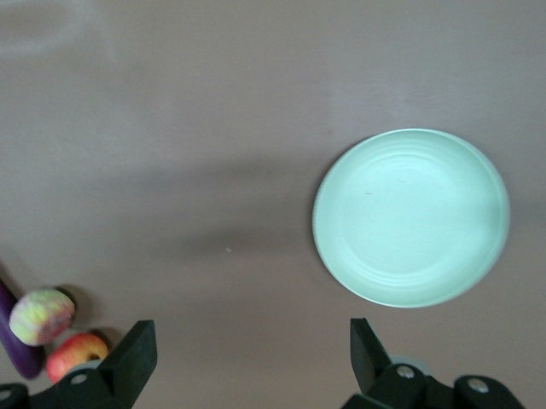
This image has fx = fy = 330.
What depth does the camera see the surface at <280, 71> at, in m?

0.411 m

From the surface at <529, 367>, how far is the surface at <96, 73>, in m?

0.705 m

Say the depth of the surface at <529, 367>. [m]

0.439 m

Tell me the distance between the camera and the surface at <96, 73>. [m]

0.444 m

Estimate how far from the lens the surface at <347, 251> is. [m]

0.436 m

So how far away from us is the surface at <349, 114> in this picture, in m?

0.410 m

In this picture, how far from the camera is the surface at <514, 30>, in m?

0.369 m

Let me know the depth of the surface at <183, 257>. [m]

0.479 m

